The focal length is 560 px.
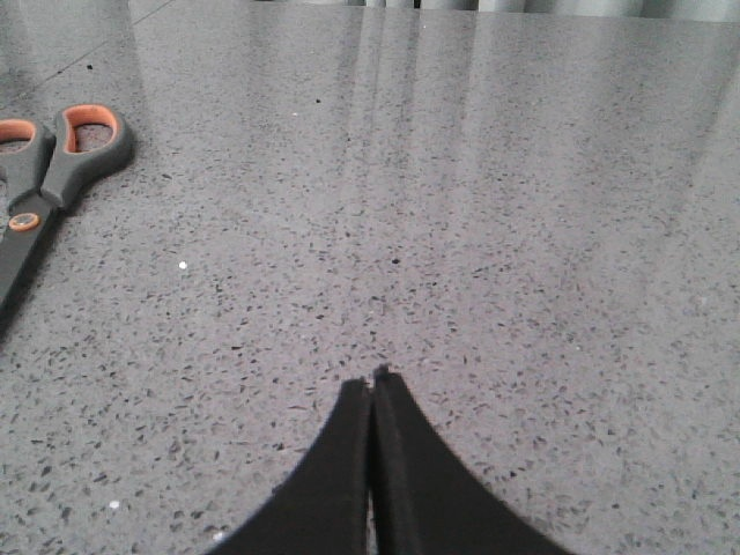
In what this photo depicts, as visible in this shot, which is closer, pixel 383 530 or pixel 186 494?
pixel 383 530

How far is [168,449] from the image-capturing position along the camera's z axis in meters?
0.153

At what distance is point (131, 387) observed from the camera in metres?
0.170

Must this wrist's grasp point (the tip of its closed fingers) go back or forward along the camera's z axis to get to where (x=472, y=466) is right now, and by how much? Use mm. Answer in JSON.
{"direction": "forward", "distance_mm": 34}

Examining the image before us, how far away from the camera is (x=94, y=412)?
0.534ft

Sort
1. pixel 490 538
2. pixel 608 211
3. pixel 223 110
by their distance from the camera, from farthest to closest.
pixel 223 110 → pixel 608 211 → pixel 490 538

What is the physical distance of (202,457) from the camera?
0.498ft

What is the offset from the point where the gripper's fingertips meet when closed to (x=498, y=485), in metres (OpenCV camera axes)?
(0.031, 0.025, 0.030)

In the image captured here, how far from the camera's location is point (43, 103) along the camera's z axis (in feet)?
1.129

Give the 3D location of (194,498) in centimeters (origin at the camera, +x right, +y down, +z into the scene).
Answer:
(-4.5, 5.8, 14.2)

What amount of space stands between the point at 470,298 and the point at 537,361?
3.5cm

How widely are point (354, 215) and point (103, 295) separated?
0.105 metres

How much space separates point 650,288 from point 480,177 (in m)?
0.100

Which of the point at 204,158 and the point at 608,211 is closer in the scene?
the point at 608,211

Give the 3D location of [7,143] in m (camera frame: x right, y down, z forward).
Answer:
(-0.193, -0.064, 0.300)

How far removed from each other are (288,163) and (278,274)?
9.3cm

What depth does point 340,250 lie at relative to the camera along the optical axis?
230 millimetres

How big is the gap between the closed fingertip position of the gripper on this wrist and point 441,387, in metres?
0.059

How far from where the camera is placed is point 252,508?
14.0 cm

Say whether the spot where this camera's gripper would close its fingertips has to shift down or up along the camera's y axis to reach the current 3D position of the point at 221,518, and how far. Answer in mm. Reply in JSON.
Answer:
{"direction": "down", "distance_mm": 29}

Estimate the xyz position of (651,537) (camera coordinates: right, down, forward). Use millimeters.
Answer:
(66, 65, 137)

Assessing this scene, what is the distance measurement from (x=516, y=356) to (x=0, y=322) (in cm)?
17.2

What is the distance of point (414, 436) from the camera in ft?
0.288

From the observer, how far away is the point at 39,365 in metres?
0.176

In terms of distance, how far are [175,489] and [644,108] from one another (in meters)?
0.346

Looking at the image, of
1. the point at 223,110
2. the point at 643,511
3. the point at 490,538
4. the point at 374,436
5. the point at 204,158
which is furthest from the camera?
the point at 223,110
